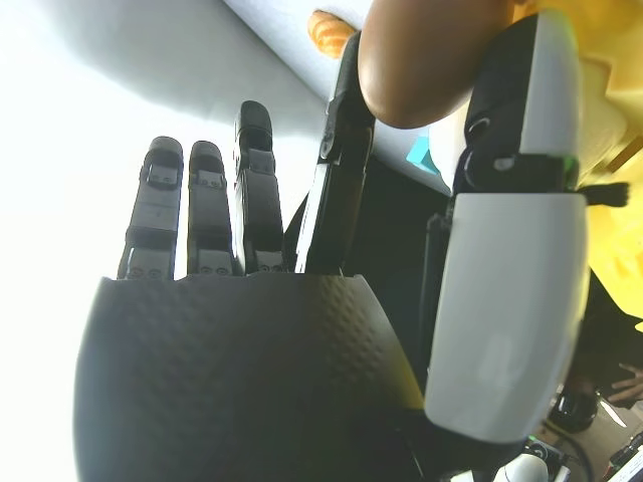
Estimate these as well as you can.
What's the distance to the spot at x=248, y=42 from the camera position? Around 0.300 m.
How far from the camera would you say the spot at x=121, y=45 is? That's 0.227 m.
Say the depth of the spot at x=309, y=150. Somewhere near 0.445 m.
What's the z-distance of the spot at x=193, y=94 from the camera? Its depth is about 0.288 m.
